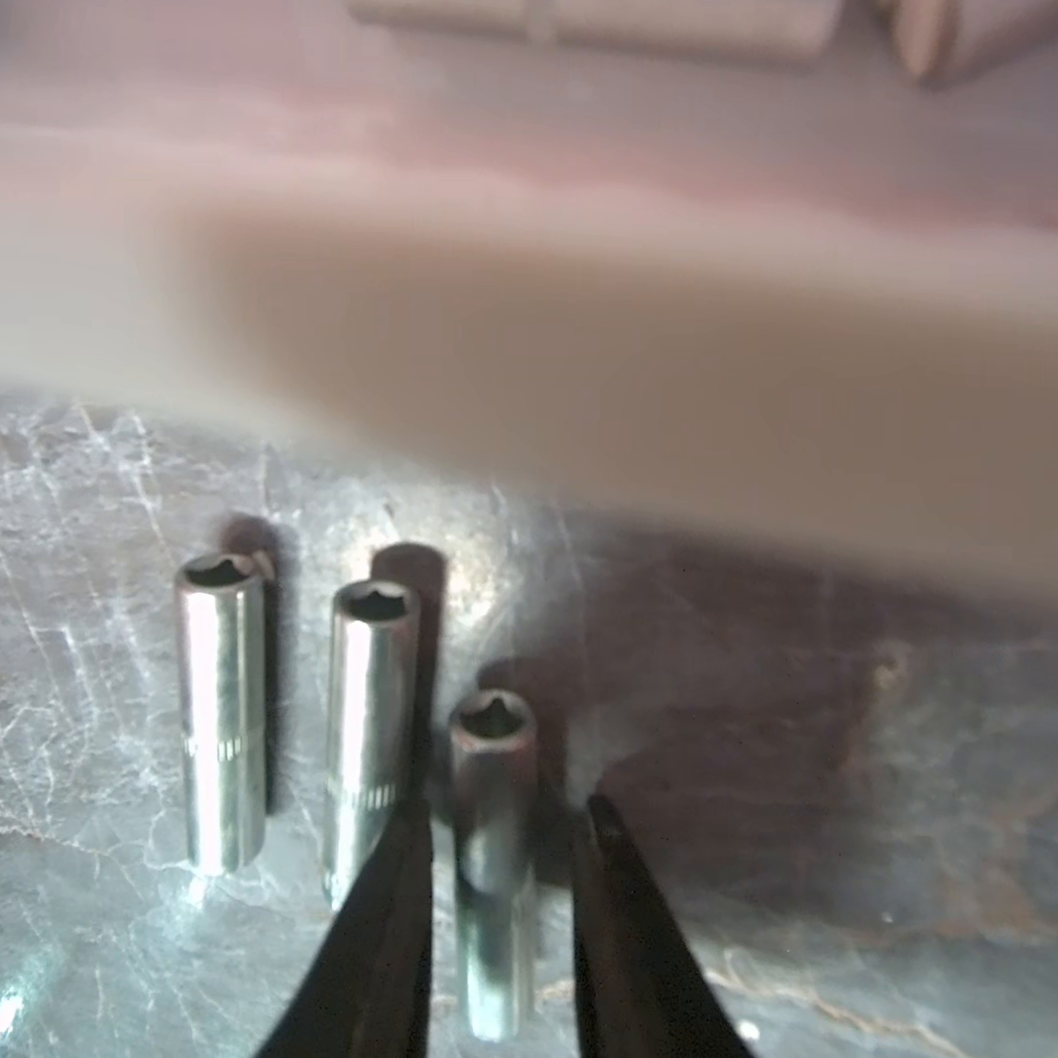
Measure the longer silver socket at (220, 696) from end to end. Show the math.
Actual size ≈ 4.8 cm
Endpoints: (220, 554), (220, 874)
Size in the image = 874 - 554 = 320 px
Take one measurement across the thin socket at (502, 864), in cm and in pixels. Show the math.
Actual size ≈ 1.1 cm
Endpoints: (457, 866), (532, 864)
Size in the image = √((532 - 457)² + (866 - 864)²) = 75 px
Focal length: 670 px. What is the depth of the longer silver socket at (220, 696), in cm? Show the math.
Depth = focal length × actual size / size in the image = 670 × 4.8 / 320 = 10.1 cm
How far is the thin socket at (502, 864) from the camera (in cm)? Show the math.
Depth = focal length × actual size / size in the image = 670 × 1.1 / 75 = 9.8 cm
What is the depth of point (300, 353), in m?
0.093
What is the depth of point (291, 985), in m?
0.125
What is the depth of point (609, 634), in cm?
9.1
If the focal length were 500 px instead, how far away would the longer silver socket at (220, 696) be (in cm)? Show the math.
Depth = focal length × actual size / size in the image = 500 × 4.8 / 320 = 7.5 cm
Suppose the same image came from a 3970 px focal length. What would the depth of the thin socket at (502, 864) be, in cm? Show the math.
Depth = focal length × actual size / size in the image = 3970 × 1.1 / 75 = 58.2 cm
